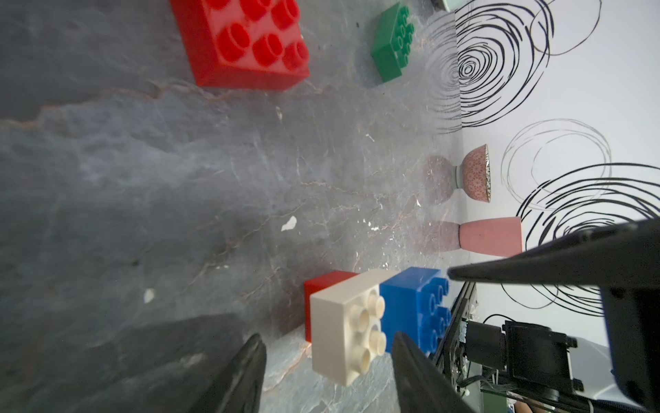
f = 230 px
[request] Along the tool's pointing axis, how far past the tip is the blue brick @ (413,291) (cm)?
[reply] 1.8 cm.
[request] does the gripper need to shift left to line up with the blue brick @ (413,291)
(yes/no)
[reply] No.
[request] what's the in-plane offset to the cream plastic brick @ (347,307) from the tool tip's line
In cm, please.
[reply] Right 0.8 cm / up 1.2 cm.
